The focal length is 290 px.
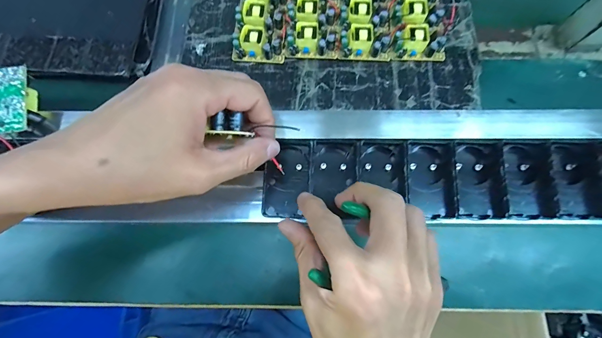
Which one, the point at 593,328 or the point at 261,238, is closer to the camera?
the point at 261,238

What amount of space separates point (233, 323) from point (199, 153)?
0.341 metres

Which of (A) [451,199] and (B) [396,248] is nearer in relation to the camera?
(B) [396,248]

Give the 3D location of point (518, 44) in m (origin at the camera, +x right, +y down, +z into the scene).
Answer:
(0.278, -0.159, 0.374)

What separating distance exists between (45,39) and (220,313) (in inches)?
16.77

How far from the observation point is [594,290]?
31.1 centimetres

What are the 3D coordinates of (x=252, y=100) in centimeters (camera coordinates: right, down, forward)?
(-3.4, -4.7, 20.1)

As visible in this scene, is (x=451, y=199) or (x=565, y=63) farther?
(x=565, y=63)

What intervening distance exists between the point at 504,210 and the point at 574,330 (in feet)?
1.359

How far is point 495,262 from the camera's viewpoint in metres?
0.319

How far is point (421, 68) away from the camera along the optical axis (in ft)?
1.152

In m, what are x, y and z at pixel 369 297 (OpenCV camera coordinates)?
(0.038, 0.072, 0.164)

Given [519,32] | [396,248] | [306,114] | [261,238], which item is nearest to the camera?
[396,248]

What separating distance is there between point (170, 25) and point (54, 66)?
5.68 inches

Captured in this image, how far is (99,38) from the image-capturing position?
361mm

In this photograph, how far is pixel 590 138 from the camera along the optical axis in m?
0.271

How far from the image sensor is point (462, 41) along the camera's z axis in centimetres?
35.9

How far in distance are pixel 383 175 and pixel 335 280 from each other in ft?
0.454

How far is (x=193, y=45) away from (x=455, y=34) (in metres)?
0.326

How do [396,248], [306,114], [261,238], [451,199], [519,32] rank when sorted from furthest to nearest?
[519,32] → [261,238] → [306,114] → [451,199] → [396,248]

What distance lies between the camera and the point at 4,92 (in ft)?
0.899

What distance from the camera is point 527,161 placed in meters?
0.276

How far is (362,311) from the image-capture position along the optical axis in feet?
0.537
